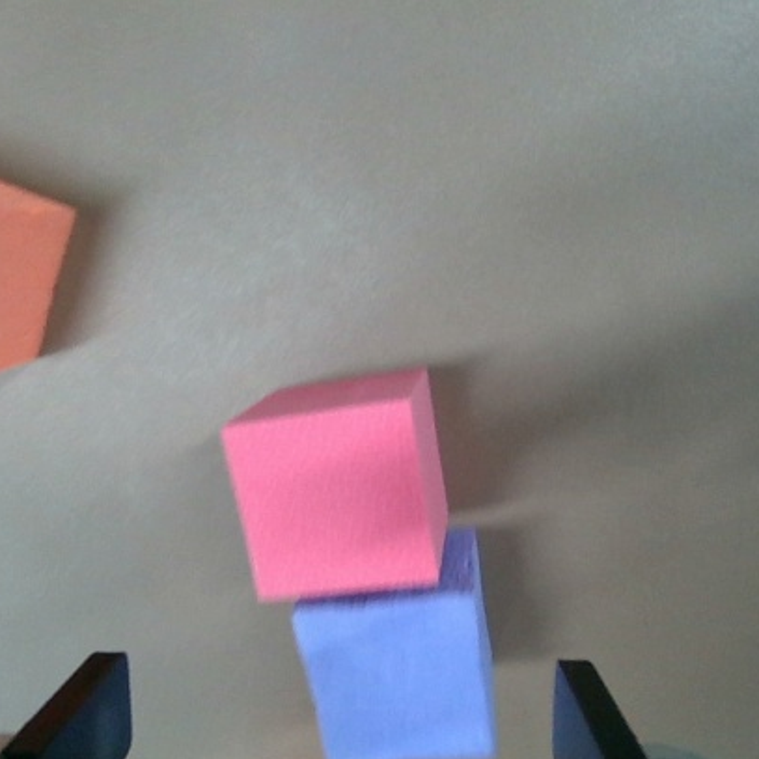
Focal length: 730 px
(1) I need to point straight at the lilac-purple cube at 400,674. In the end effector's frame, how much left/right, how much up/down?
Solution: right by 1.4 cm and down by 2.8 cm
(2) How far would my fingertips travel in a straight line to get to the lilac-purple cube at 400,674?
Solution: 8.0 cm
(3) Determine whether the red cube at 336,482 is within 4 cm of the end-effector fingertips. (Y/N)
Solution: N
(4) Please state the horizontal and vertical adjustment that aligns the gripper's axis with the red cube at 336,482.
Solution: left by 0.6 cm and up by 3.9 cm
